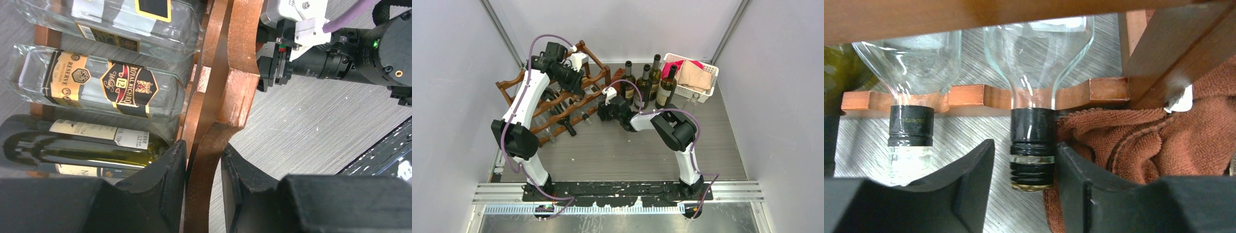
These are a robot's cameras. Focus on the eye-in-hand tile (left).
> Distance of the wine rack seen at (x=238, y=92) from the gripper fingertips? No need to be exact. Tell me briefly.
Approximately 6 cm.
